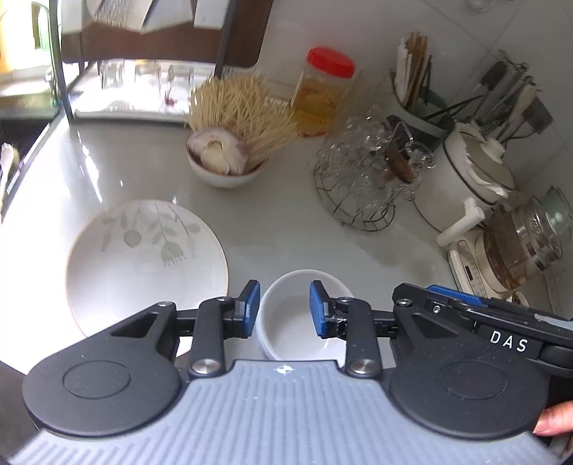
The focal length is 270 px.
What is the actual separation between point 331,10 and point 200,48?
24.5 cm

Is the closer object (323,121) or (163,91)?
(163,91)

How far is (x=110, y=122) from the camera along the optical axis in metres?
0.385

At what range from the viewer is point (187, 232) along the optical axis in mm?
298

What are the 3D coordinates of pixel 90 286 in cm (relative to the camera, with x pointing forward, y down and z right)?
(23.9, 6.9, -21.9)

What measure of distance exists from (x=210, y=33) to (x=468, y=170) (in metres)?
0.491

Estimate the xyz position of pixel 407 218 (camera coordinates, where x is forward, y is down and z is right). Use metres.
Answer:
(0.490, -0.013, 0.235)

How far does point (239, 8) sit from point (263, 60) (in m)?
0.153

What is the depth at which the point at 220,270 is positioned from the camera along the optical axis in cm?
27.8

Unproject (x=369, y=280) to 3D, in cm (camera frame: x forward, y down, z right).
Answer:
(39.0, 8.4, 12.7)

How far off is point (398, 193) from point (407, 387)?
14.36 inches

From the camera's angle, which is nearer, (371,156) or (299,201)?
(371,156)

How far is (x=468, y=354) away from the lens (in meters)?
0.055

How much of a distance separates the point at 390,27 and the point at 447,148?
0.860 ft

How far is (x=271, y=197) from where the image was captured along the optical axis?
0.411 meters

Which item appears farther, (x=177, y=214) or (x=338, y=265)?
(x=338, y=265)

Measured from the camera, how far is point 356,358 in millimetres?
62

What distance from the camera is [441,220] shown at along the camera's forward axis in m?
0.479

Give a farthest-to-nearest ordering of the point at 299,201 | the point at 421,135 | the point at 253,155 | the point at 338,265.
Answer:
the point at 421,135, the point at 299,201, the point at 338,265, the point at 253,155

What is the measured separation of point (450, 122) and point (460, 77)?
0.127 m

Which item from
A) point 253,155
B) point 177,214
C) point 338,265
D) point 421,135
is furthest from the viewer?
point 421,135

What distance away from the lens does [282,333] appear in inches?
12.22

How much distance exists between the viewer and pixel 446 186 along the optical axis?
1.439 ft
